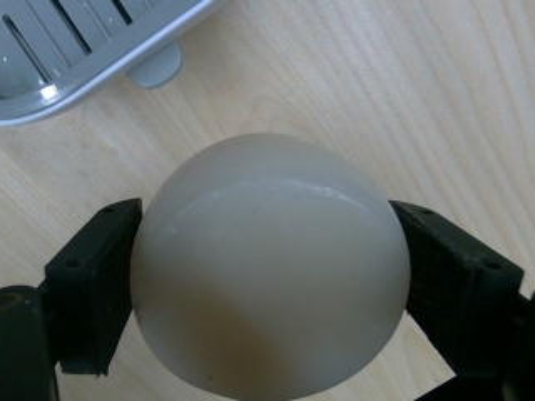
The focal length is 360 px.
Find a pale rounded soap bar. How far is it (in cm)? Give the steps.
Location: (270, 258)
Endpoints: (132, 266), (408, 266)
Size in pixels = 408 - 132 = 276 px
Real size ≈ 6.2 cm
Depth = focal length · real size / size in pixels = 360 · 6.2 / 276 = 8.1 cm
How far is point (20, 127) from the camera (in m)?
0.161
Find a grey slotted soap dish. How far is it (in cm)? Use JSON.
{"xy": [4, 59], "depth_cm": 12.4}
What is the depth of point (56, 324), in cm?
6.8
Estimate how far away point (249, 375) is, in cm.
8.5
